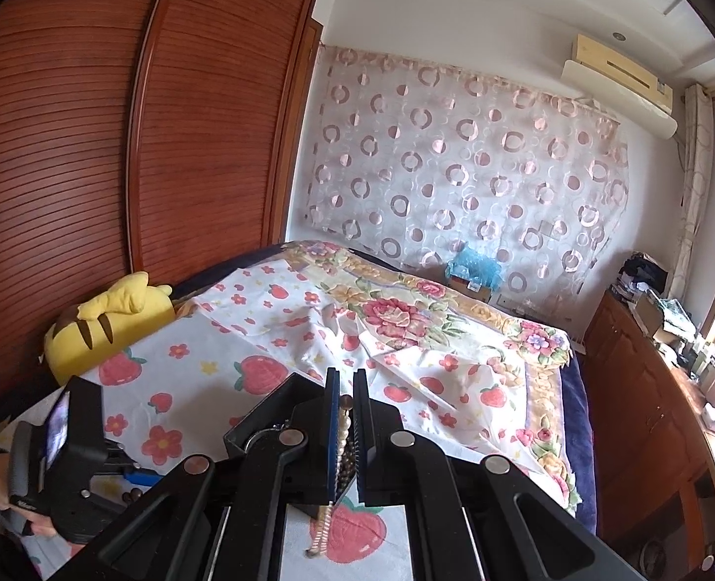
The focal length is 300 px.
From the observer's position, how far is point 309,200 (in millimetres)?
2321

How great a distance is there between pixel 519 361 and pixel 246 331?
99.4cm

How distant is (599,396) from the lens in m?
1.269

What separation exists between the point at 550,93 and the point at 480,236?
45.52 inches

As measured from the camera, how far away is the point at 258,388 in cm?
39.0

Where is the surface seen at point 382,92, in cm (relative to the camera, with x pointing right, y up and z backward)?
(18.8, 138.6, -179.6)

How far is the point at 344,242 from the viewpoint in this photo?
233.5 centimetres

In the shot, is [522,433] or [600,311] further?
[600,311]

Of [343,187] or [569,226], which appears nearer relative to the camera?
[569,226]

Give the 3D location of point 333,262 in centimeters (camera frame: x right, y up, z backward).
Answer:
(-11.3, 13.5, -143.6)

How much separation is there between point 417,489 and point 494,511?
0.068 feet

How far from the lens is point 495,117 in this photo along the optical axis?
5.190 feet

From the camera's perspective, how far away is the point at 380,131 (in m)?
1.919

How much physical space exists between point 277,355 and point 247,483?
2.299ft

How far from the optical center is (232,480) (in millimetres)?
65

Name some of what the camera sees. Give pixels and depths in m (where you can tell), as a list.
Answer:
- yellow plush toy [101,325]: 0.510 m
- pale pearl necklace [322,528]

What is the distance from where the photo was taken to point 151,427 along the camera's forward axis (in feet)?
0.929
